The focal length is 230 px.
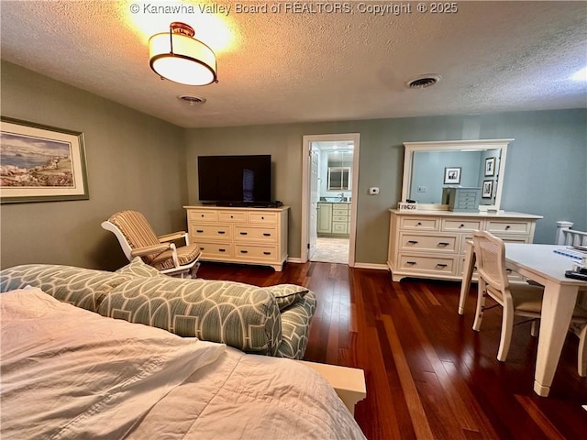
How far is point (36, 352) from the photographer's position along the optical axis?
1.83 feet

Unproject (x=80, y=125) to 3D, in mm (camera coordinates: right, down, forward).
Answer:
(-2126, -946, 2334)

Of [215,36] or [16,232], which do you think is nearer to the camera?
[215,36]

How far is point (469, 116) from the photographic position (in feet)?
9.83

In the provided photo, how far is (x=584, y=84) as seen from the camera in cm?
212

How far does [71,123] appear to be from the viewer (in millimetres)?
2266

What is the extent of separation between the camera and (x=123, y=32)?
1.47 meters

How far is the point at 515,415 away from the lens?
4.13ft

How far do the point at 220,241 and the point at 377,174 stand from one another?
2.50 metres

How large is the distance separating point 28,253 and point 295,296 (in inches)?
96.1

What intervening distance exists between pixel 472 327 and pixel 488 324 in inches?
7.8

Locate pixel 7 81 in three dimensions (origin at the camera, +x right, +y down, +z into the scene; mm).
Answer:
(-2227, -1083, 1825)

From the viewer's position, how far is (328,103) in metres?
2.63

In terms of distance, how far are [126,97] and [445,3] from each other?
9.56ft

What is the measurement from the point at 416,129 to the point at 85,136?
153 inches

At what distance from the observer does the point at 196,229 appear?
11.6 ft

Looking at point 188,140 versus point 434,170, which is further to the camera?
point 188,140

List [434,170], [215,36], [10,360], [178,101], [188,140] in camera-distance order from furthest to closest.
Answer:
1. [188,140]
2. [434,170]
3. [178,101]
4. [215,36]
5. [10,360]

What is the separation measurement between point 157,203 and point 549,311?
159 inches

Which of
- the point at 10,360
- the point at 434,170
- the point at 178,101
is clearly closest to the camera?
the point at 10,360

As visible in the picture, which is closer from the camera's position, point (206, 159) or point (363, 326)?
point (363, 326)

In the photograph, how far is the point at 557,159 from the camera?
9.44 ft

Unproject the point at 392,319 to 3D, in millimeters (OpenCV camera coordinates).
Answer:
(912, 921, 2166)
